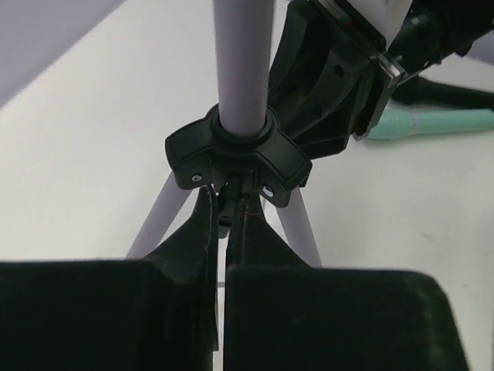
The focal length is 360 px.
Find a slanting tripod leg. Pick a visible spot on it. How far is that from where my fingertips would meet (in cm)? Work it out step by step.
Where the fingertips would meet: pixel (234, 200), depth: about 14.9 cm
Slanting tripod leg: pixel (294, 217), depth: about 16.4 cm
Forward = object depth - fingertip depth = 16.4 - 14.9 = 1.5 cm
Right of the fingertips: about 2.6 cm
Down from the fingertips: about 1.0 cm
Distance = sqrt(forward^2 + right^2 + down^2) = sqrt(1.5^2 + 2.6^2 + 1.0^2) = 3.2 cm
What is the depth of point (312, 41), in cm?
21.9
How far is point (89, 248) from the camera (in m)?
0.417
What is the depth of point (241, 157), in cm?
14.0
